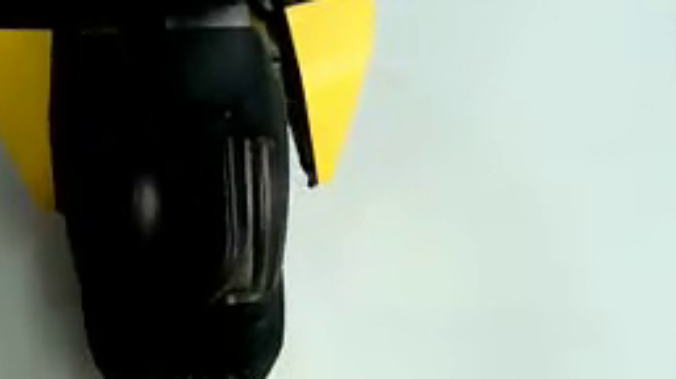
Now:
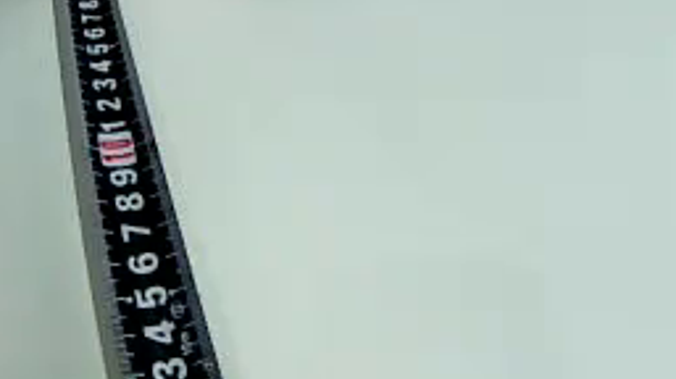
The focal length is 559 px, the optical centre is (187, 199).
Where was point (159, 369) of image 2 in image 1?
moved
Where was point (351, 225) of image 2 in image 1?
out of view
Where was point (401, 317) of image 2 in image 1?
out of view
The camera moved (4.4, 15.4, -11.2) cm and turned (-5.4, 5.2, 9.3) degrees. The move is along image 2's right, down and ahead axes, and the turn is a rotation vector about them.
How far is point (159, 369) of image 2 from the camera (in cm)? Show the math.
In image 1: it moved, so can't triangulate
Depth ≈ 13.3 cm
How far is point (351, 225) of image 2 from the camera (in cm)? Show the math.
In image 1: out of view, so can't triangulate
Depth ≈ 16.4 cm
